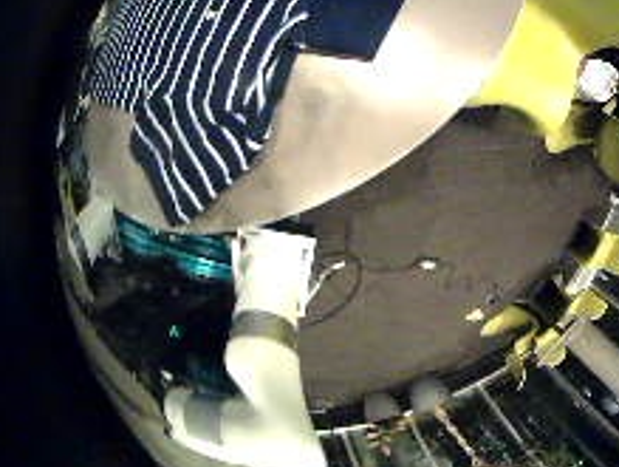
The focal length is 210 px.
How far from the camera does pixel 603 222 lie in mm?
894

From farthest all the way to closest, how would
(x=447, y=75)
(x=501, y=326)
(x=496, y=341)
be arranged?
1. (x=496, y=341)
2. (x=501, y=326)
3. (x=447, y=75)

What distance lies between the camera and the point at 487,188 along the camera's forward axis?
0.94m

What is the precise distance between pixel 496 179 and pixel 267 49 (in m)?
1.36

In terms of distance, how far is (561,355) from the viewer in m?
1.28

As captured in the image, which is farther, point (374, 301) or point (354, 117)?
point (374, 301)

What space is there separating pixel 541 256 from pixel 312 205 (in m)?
2.33

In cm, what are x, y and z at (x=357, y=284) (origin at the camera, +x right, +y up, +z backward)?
(12.6, -14.5, -60.9)

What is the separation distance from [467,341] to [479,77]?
2679mm

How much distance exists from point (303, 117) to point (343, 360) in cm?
210.0

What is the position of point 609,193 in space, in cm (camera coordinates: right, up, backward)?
(335.0, 29.6, -69.2)

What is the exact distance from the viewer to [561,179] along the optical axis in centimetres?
79.1

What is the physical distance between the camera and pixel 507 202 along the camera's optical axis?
96.9 cm

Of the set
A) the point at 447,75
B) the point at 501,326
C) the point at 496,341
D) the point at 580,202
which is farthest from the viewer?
the point at 496,341

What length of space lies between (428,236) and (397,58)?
1164mm

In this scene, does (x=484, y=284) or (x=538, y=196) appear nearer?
(x=538, y=196)

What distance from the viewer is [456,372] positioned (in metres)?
2.33

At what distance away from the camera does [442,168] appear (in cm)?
92.2

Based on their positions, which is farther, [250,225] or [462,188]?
[462,188]

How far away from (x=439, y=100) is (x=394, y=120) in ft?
0.22

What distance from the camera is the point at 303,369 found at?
1988mm

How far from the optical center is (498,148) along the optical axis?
31.54 inches

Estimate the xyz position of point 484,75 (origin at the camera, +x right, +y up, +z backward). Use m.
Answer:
(0.205, 0.216, -0.164)
